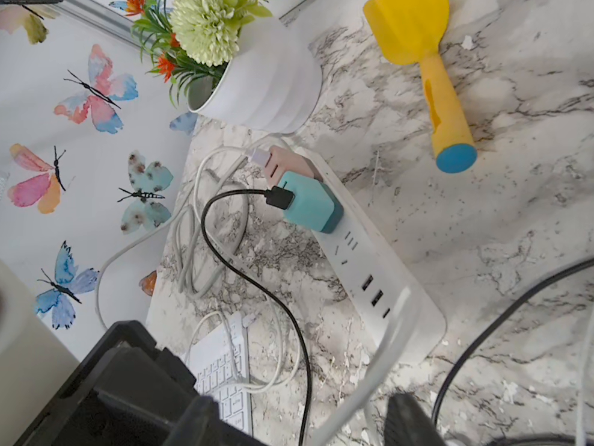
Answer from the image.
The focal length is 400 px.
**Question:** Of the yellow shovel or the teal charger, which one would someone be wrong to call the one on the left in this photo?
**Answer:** the yellow shovel

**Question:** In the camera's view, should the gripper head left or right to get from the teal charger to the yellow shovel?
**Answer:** right

